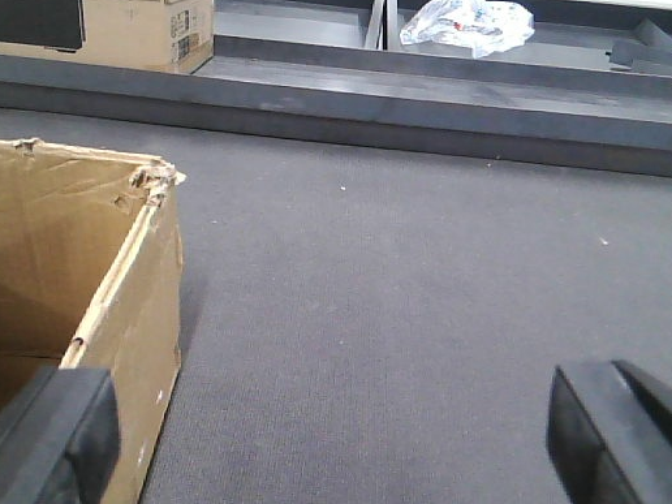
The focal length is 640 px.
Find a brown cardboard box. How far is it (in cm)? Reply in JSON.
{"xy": [47, 246], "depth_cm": 45.8}
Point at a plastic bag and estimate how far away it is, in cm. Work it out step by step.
Location: (459, 18)
Edge pixels: (417, 13), (531, 34)
Size in pixels = √((531 − 417)² + (34 − 13)²) = 116 px
Real size ≈ 28.3 cm
Distance = focal length × real size / size in pixels = 640 × 28.3 / 116 = 156.1 cm
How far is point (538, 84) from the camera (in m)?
1.106
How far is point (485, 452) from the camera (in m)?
0.483
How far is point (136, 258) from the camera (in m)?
0.342
